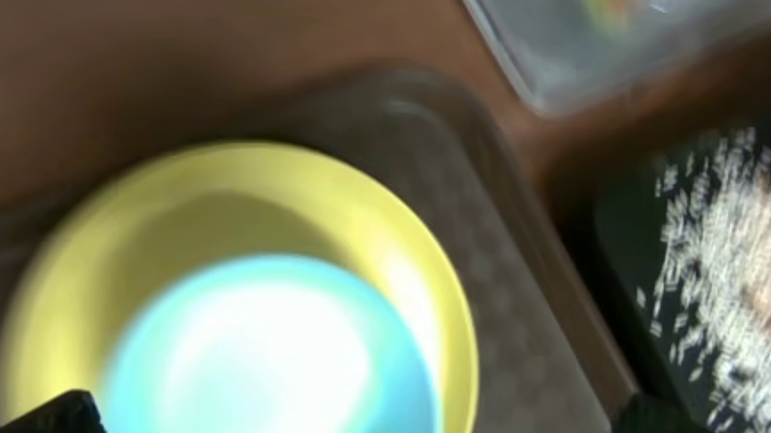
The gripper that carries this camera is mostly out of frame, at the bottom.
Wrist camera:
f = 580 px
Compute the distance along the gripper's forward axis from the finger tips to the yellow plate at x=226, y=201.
Approx. 164 millimetres

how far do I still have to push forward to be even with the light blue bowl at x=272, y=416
Approx. 112 millimetres

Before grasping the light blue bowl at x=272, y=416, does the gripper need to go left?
Yes

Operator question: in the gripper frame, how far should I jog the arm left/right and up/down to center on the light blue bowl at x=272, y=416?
Left 33 millimetres, down 108 millimetres

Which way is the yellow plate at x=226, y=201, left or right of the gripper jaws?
Left

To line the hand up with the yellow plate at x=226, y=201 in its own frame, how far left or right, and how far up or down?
Left 55 millimetres, down 33 millimetres

